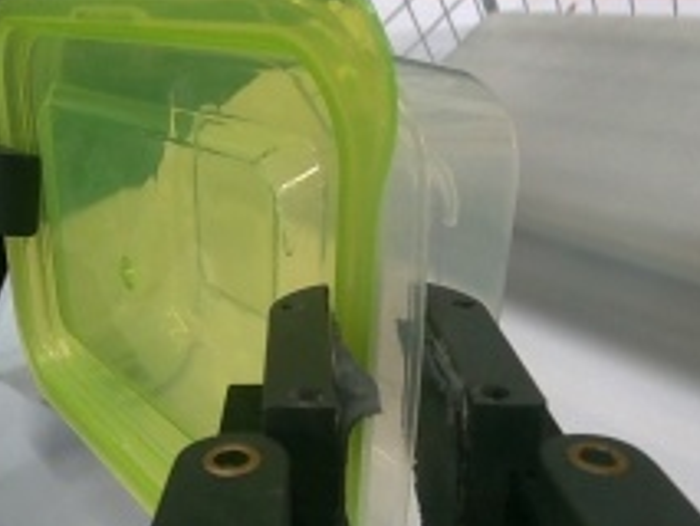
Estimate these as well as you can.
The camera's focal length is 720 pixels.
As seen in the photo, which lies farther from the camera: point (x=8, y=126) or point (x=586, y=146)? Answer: Point (x=586, y=146)
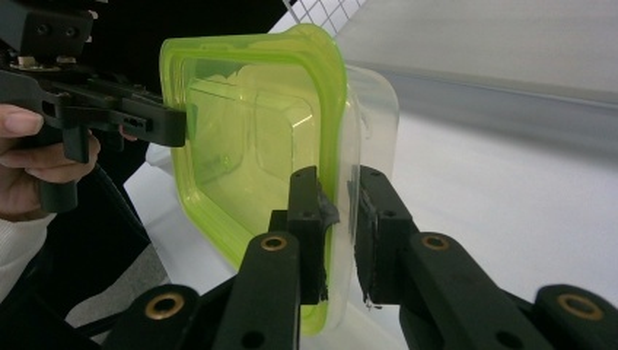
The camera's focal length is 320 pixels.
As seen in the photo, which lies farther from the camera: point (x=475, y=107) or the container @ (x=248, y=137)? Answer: Point (x=475, y=107)
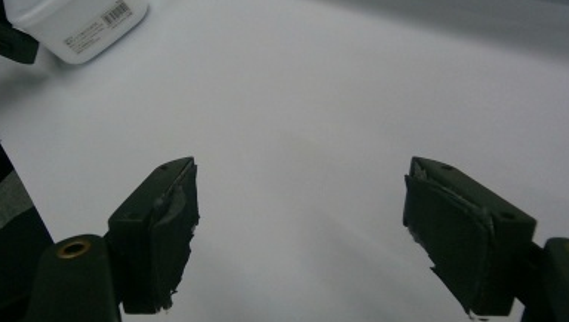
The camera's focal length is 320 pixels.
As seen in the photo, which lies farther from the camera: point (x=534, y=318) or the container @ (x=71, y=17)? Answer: The container @ (x=71, y=17)
